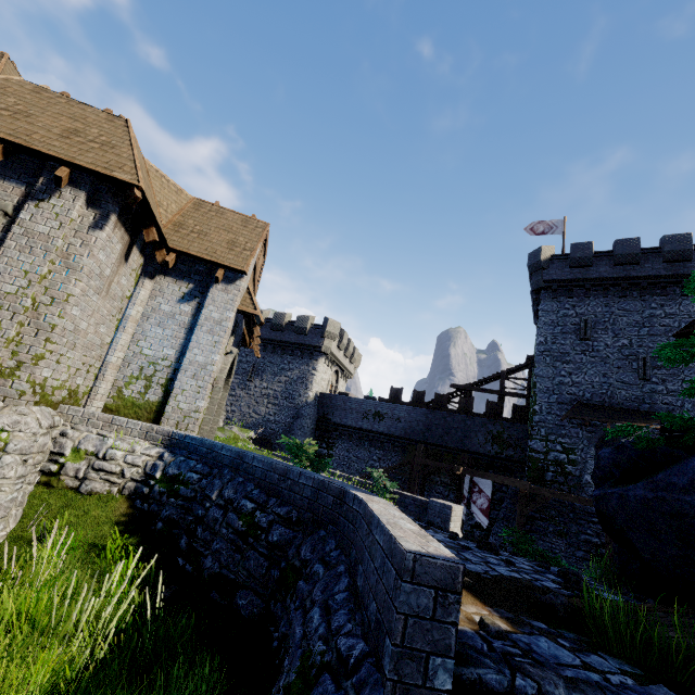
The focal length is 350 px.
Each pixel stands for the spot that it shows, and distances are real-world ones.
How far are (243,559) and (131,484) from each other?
379 centimetres

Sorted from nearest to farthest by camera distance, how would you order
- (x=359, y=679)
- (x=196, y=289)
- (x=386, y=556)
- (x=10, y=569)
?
(x=359, y=679), (x=386, y=556), (x=10, y=569), (x=196, y=289)

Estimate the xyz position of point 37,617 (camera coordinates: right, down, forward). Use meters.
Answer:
(-3.98, 3.46, 4.46)

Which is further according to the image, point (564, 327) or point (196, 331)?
point (564, 327)

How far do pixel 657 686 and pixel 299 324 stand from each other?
31.4 meters

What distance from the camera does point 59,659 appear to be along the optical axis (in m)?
3.84

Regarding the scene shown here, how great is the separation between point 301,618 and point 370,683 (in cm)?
191

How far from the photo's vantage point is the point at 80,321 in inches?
332

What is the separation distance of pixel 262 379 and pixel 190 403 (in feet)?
75.1

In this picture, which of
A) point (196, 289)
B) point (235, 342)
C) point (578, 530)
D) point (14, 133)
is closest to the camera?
point (14, 133)

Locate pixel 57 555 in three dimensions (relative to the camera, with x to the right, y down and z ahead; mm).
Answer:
(-5303, 3796, 6344)

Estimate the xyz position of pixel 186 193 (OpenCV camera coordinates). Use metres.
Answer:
(-6.25, -5.96, 13.48)

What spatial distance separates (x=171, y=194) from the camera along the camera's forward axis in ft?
41.5

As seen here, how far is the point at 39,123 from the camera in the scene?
863cm

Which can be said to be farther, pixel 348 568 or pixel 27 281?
pixel 27 281

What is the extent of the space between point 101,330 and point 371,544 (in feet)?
31.5

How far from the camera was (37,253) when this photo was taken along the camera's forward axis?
764cm

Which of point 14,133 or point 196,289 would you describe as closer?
point 14,133

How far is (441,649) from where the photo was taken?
229 cm

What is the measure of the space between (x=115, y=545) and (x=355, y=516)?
195 inches

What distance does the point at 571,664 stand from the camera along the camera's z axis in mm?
2764

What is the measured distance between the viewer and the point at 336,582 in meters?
3.87

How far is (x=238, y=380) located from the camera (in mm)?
33781
